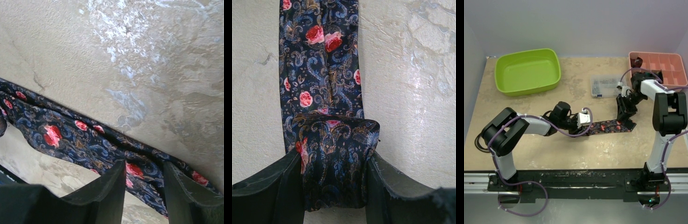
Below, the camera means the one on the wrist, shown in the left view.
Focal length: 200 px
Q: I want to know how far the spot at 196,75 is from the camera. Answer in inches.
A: Somewhere near 3.9 inches.
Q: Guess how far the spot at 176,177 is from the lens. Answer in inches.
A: Somewhere near 3.8 inches.
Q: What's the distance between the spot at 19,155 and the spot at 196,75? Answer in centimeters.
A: Roughly 29.3 centimeters in a straight line.
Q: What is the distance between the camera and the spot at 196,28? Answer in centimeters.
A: Roughly 8.6 centimeters.
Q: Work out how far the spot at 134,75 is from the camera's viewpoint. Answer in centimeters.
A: 12.1 centimeters or so.
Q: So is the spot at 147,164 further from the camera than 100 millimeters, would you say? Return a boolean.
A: true
